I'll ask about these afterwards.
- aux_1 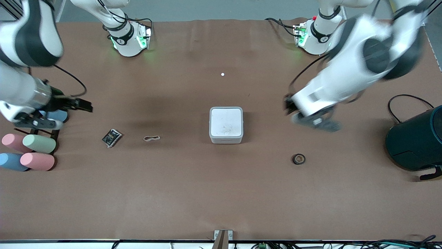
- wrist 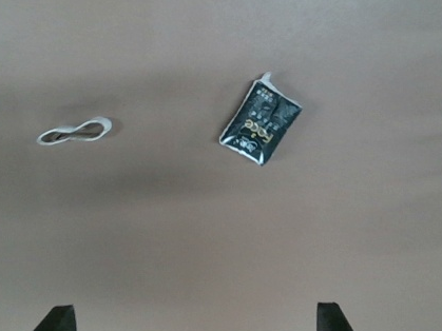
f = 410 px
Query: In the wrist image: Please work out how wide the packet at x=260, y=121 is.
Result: about 5.3 centimeters
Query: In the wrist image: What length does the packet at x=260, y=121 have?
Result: about 7.4 centimeters
